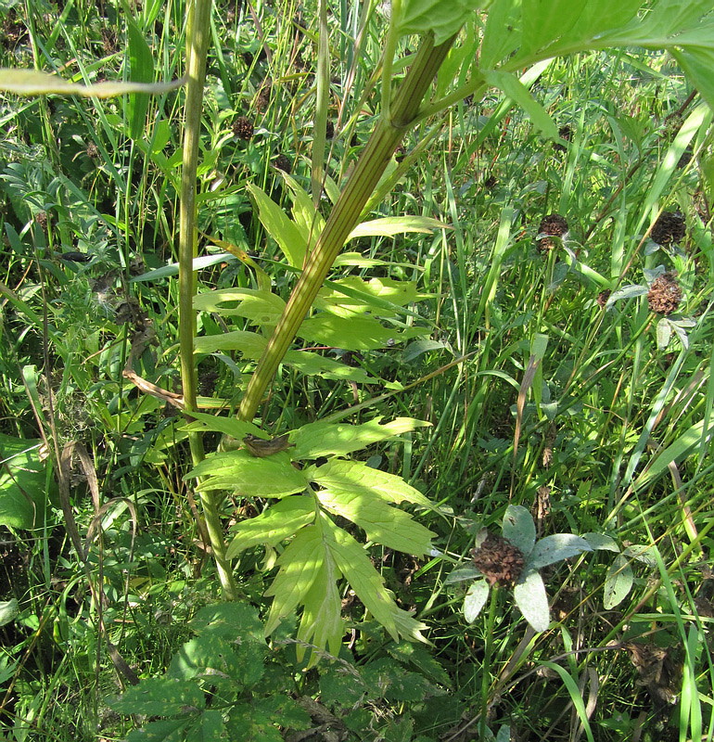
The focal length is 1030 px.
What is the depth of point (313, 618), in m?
0.468
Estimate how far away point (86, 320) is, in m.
0.569
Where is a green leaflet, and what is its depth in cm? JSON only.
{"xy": [349, 436], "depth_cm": 49.4}
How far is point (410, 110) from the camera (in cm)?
40.0
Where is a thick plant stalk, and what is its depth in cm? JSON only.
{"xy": [347, 216], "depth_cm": 43.1}
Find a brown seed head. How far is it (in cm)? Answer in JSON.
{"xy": [499, 560], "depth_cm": 46.9}
